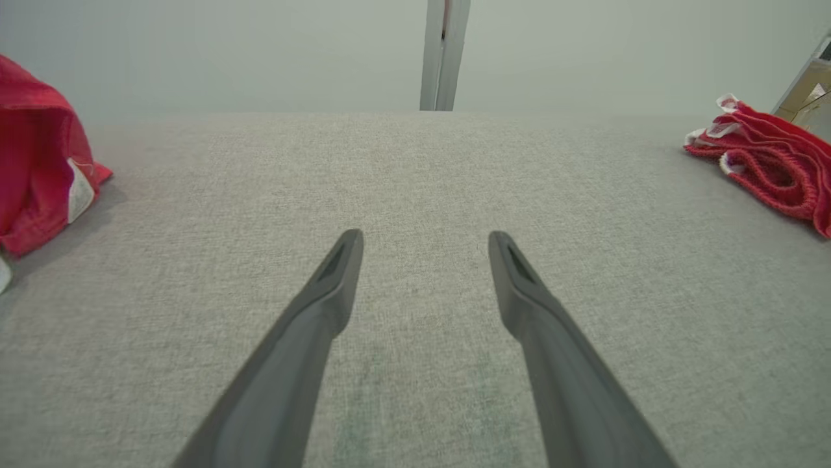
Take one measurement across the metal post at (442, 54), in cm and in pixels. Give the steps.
True size: about 7.5 cm
Endpoints: (423, 53), (461, 56)
Size in pixels = sqrt((461 - 423)^2 + (56 - 53)^2) = 38 px
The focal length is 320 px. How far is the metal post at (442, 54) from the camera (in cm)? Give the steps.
Distance = focal length * true size / size in pixels = 320 * 7.5 / 38 = 63.2 cm
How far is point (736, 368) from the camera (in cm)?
14.9
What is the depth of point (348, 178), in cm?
23.6
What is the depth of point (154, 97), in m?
0.561
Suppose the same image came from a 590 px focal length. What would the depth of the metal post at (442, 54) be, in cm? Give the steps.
Distance = focal length * true size / size in pixels = 590 * 7.5 / 38 = 116.4 cm
